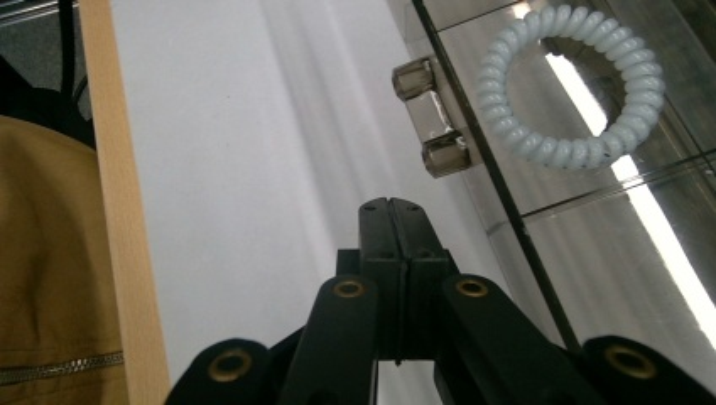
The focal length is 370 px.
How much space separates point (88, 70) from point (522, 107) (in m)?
0.255

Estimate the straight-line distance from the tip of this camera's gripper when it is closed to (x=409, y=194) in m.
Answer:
0.066

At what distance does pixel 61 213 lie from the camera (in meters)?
0.207

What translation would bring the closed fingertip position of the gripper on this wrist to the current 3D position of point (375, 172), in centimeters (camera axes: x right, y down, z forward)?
(0.0, -2.1, 6.7)

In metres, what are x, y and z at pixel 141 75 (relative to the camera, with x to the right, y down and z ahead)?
(-0.119, -0.070, 0.200)

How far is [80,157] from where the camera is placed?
222mm

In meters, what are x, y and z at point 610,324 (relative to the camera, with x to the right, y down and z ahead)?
(0.109, 0.053, 0.157)

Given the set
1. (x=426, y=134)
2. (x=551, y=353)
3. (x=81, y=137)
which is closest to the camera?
(x=551, y=353)

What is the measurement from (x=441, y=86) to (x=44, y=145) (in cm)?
23.7

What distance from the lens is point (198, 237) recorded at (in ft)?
0.575

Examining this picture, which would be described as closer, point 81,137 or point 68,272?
point 68,272

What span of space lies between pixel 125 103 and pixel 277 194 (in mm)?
101

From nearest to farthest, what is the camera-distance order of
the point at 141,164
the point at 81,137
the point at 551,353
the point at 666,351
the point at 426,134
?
the point at 551,353, the point at 426,134, the point at 666,351, the point at 141,164, the point at 81,137

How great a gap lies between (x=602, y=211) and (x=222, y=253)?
17.9cm

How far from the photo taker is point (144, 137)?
19.0 centimetres

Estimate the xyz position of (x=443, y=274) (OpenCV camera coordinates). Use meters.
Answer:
(0.018, 0.015, 0.078)

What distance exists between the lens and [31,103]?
0.989 ft

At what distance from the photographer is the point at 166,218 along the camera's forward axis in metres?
0.179

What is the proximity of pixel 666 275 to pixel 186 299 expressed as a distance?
0.215 m

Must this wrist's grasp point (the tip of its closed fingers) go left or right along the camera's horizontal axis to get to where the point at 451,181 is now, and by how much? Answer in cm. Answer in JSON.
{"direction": "right", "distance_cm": 3.7}

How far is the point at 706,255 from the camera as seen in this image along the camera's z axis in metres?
0.146

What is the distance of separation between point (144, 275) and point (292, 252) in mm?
82

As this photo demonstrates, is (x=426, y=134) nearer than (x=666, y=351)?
Yes

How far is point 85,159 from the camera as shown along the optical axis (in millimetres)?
223

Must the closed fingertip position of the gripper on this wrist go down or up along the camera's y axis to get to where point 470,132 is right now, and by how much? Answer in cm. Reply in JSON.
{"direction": "up", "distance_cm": 2.4}

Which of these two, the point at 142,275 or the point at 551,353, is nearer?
the point at 551,353

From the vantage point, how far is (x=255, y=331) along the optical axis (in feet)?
0.533
